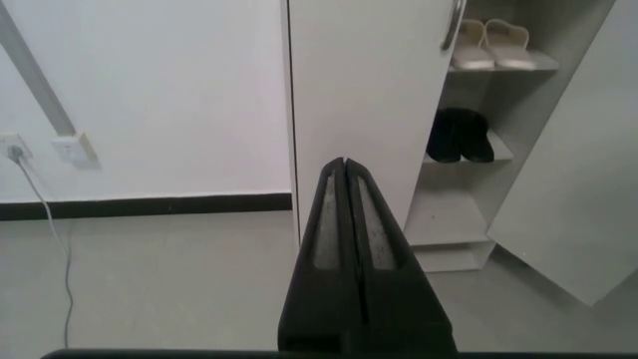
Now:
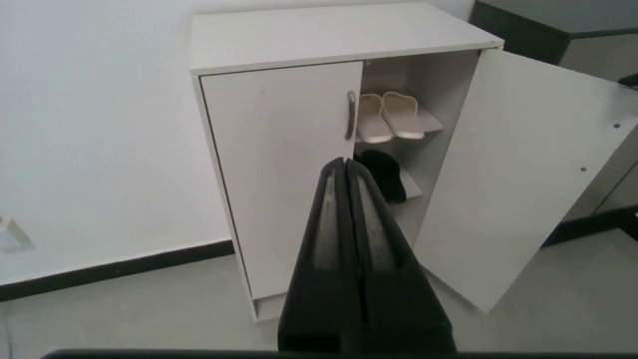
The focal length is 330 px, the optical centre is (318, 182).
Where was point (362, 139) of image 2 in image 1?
[456, 65]
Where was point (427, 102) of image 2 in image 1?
[539, 38]
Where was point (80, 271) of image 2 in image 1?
[137, 201]
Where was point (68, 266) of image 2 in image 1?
[127, 194]
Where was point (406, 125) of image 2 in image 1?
[513, 55]
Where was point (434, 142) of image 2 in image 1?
[541, 90]
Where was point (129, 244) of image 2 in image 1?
[185, 180]
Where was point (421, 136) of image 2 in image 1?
[532, 67]
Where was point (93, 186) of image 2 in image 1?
[159, 108]
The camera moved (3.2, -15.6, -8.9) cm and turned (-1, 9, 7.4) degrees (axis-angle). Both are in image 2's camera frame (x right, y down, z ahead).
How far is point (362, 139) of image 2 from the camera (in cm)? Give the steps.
In image 1: (456, 65)
Lens distortion: small
With the camera's turn undone = (456, 65) rotated by (1, -9, -7.4) degrees = (384, 51)
Disparity in y = 51 − 139 = -88 px
Pixels from centre = 51 − 182 = -131 px
Depth = (focal length × move down − pixels from centre × move ahead) ÷ disparity = (330 × (-15.6) − (-131) × (-8.9)) ÷ (-88) = (-5148 − 1165.9) ÷ (-88) = -6313.9 ÷ (-88) = 71.7 cm
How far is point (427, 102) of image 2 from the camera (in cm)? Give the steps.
In image 1: (539, 38)
Lens distortion: small
With the camera's turn undone = (539, 38) rotated by (1, -9, -7.4) degrees = (454, 21)
Disparity in y = 21 − 102 = -81 px
Pixels from centre = 21 − 182 = -161 px
Depth = (focal length × move down − pixels from centre × move ahead) ÷ disparity = (330 × (-15.6) − (-161) × (-8.9)) ÷ (-81) = (-5148 − 1432.9) ÷ (-81) = -6580.9 ÷ (-81) = 81.2 cm
